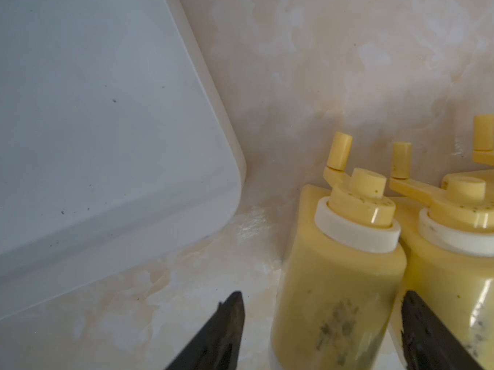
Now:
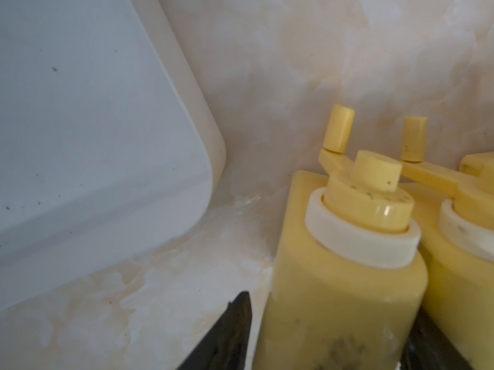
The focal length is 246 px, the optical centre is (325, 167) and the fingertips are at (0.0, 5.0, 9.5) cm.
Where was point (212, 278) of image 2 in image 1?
[227, 278]
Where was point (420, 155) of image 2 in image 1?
[406, 173]
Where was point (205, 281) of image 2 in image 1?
[222, 281]
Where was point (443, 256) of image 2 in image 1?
[419, 249]
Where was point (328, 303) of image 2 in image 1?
[331, 276]
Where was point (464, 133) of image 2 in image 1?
[445, 156]
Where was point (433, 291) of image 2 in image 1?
[412, 275]
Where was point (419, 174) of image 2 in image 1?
[403, 188]
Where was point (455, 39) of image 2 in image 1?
[434, 80]
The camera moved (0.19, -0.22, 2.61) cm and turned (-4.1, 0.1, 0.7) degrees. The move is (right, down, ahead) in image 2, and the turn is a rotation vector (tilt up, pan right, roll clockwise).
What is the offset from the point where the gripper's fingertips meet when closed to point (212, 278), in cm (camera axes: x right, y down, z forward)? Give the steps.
In image 1: (227, 278)
Lens distortion: small
With the camera's turn undone = (227, 278) rotated by (4.1, -0.1, -0.7) degrees = (231, 259)
Shift in x = 231 - 212 = 19 px
Pixels from centre = 231 - 325 = -94 px
Depth = (focal length * move right - pixels from centre * move ahead) / shift = (246 * 0.19 - (-94) * 2.61) / 19 = (46.74 - (-245.34)) / 19 = 292.08 / 19 = 15.4 cm
Right of the camera ~ -7.1 cm
Down from the camera ~ 6.5 cm
From the fingertips = (right, down, depth) - fingertips = (-7.1, 6.5, 15.4) - (0.0, 5.0, 9.5) = (-7.1, 1.5, 5.9) cm
If I closed now, would that point be between the fingertips? no
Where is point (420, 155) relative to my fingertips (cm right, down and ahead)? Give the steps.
In image 1: (406, 173)
Lens distortion: small
With the camera's turn undone = (406, 173) rotated by (4.1, -0.1, -0.7) degrees = (406, 154)
Shift in x = 406 - 420 = -14 px
Pixels from centre = 406 - 325 = 81 px
Depth = (focal length * move right - pixels from centre * move ahead) / shift = (246 * 0.19 - 81 * 2.61) / (-14) = (46.74 - 211.41) / (-14) = -164.67 / (-14) = 11.8 cm
Right of the camera = (x - centre x) * depth / focal length = (420 - 325) * 11.8 / 246 = 4.6 cm
Down from the camera = (y - centre y) * depth / focal length = (155 - 167) * 11.8 / 246 = -0.6 cm
From the fingertips = (right, down, depth) - fingertips = (4.6, -0.6, 11.8) - (0.0, 5.0, 9.5) = (4.6, -5.6, 2.3) cm
If I closed now, would that point be between the fingertips? no
